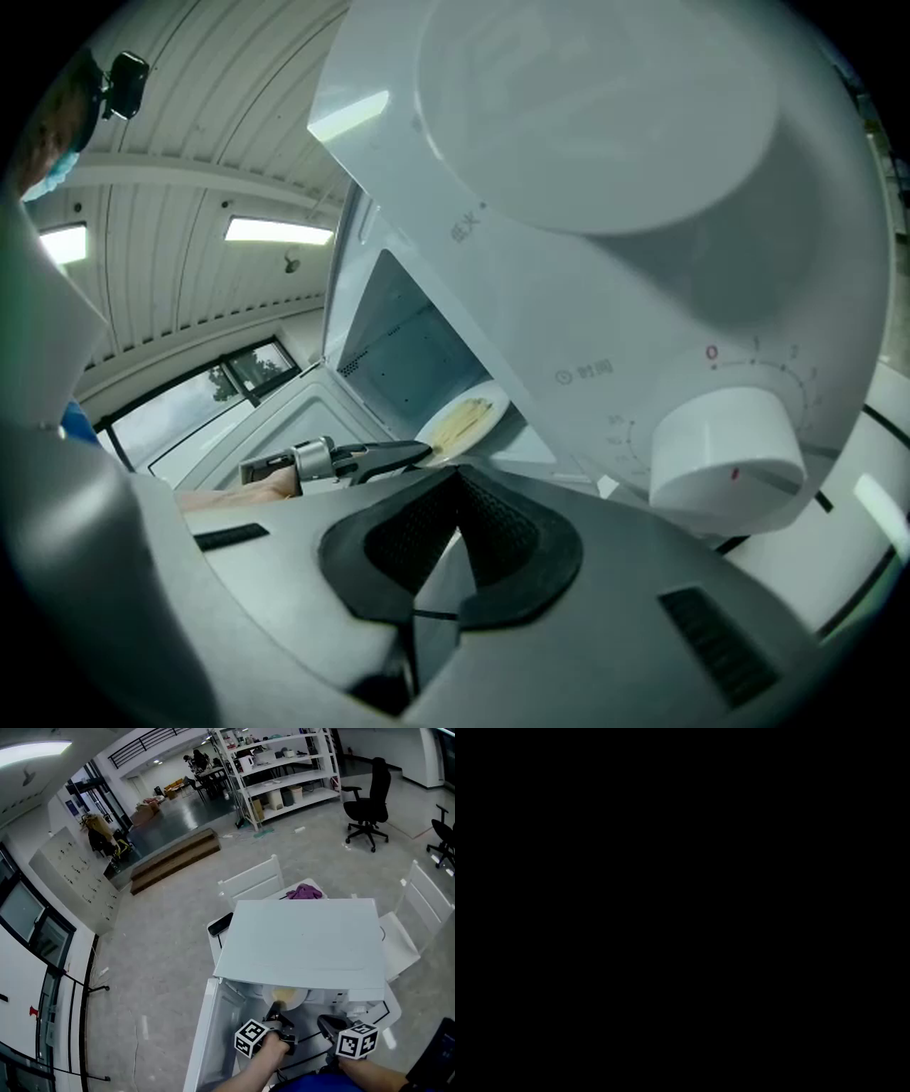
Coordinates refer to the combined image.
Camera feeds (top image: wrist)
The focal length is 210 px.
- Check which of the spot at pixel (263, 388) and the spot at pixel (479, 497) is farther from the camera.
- The spot at pixel (263, 388)
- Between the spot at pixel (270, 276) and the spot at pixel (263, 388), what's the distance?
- 1.39 meters
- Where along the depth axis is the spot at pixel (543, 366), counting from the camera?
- 0.05 meters
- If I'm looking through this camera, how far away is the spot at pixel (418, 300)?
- 0.38 meters
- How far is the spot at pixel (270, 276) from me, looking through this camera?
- 1.96 meters
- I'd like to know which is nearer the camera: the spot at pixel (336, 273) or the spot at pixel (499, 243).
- The spot at pixel (499, 243)
